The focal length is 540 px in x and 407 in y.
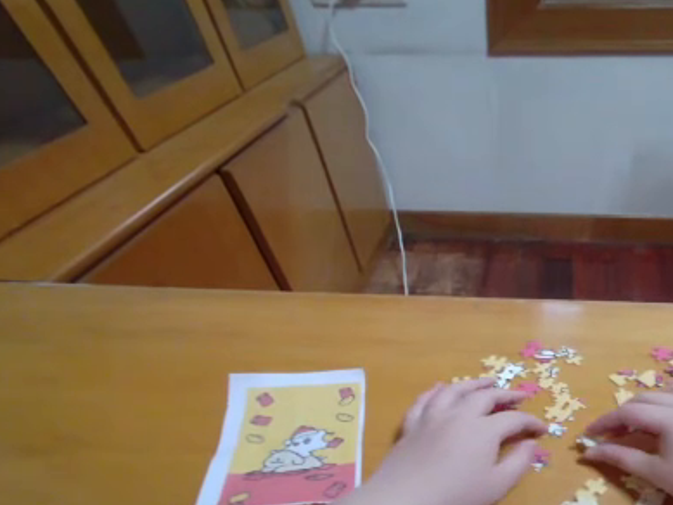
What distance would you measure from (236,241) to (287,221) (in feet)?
0.79

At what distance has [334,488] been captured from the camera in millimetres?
359

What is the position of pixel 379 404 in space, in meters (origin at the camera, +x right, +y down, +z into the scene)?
(0.031, 0.162, 0.427)

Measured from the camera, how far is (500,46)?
1496 millimetres

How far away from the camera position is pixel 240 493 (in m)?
0.38

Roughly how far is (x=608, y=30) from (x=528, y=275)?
892 millimetres

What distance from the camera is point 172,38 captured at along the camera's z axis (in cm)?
155.4

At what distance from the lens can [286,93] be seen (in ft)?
4.44

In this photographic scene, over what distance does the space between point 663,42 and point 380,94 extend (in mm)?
783

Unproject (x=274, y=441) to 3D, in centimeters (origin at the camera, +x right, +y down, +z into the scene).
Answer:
(-4.9, 19.2, 41.8)

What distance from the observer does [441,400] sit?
1.254ft

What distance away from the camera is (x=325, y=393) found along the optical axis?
449 millimetres

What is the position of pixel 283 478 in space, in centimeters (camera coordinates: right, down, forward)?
(-4.1, 21.3, 38.0)

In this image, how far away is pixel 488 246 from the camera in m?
1.87

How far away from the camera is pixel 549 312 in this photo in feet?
1.62
